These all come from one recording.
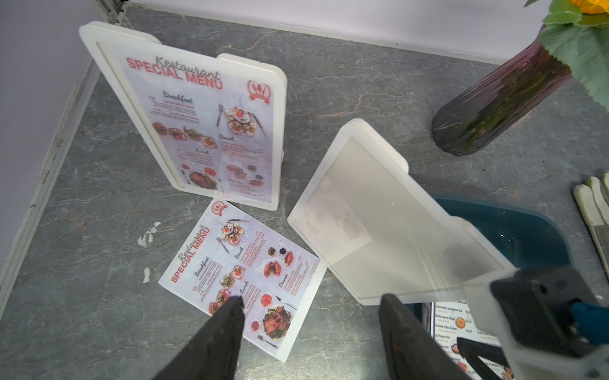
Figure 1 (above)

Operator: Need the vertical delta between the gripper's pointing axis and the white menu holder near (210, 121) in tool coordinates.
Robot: 4.5 centimetres up
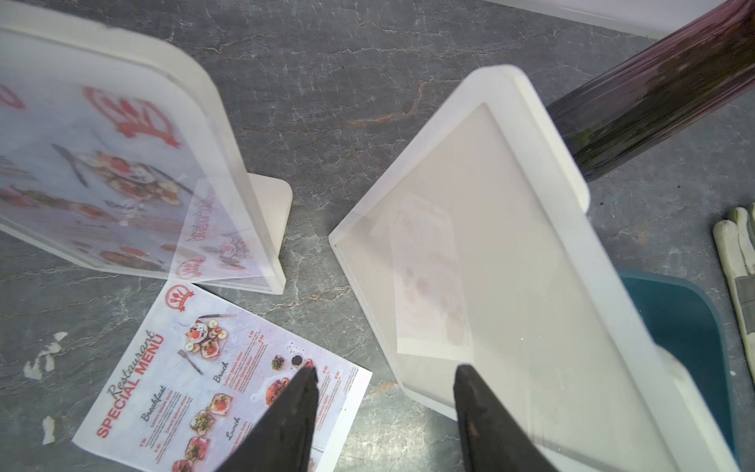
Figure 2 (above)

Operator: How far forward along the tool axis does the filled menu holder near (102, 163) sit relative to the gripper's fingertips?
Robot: 3.9 centimetres
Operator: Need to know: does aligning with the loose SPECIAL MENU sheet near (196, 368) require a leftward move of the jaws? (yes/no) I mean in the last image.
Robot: yes
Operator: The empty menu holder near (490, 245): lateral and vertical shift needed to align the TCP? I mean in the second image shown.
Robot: 4.9 centimetres right, 2.9 centimetres up
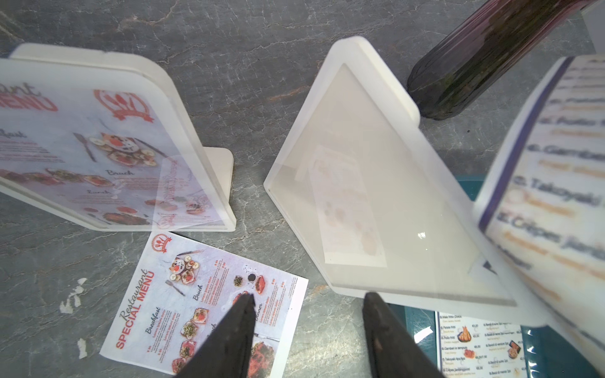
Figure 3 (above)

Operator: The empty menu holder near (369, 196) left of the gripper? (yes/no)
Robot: no
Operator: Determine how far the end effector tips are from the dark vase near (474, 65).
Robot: 34.4 centimetres
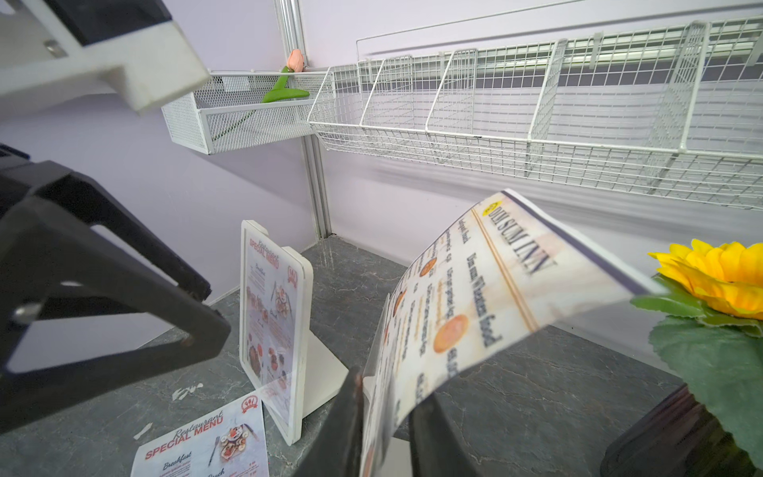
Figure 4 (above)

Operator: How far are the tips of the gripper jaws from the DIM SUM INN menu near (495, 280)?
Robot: 5.1 centimetres
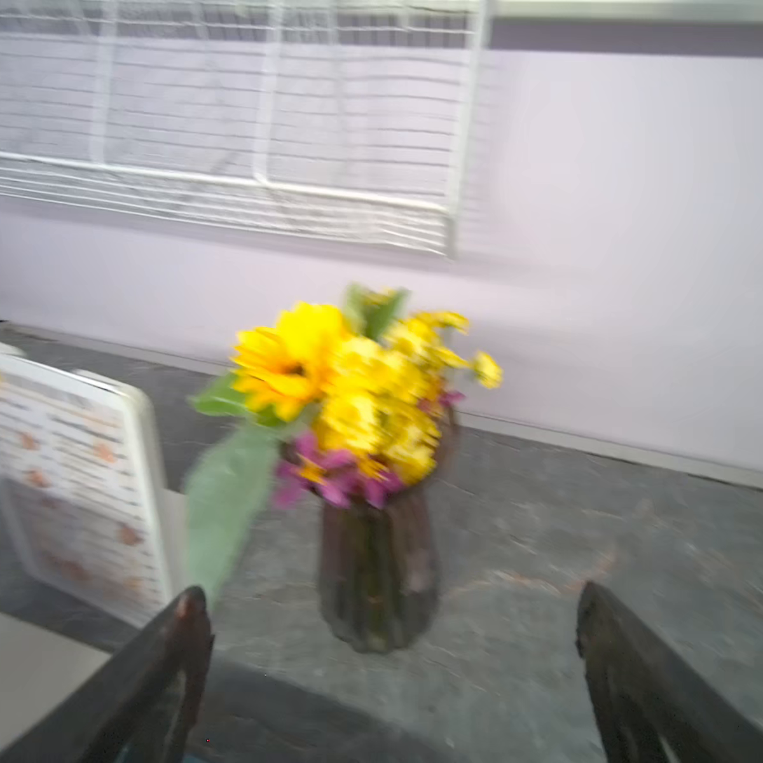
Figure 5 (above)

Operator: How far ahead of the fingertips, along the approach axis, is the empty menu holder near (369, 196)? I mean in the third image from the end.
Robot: 6.5 centimetres
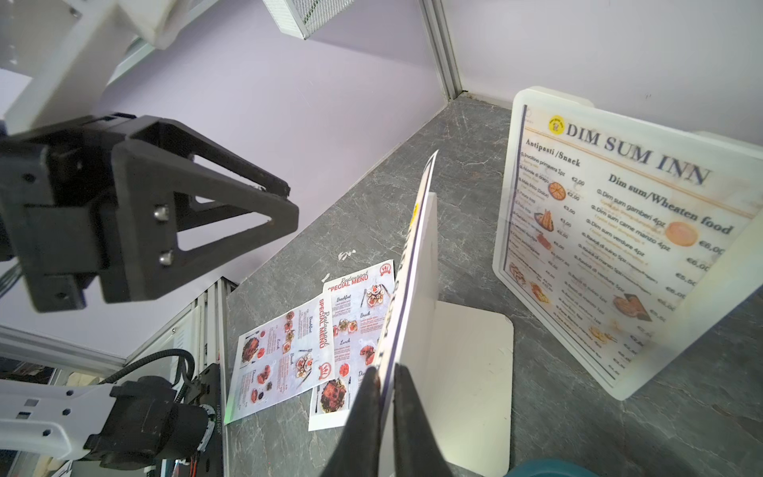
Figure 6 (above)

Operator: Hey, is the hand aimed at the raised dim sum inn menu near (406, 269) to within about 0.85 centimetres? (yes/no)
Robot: no
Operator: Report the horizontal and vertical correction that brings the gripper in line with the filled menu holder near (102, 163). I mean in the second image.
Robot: 10.6 centimetres left, 6.4 centimetres up
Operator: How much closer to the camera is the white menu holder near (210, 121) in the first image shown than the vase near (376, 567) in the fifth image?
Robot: 5.9 centimetres
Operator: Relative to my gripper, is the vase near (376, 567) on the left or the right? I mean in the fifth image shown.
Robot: left
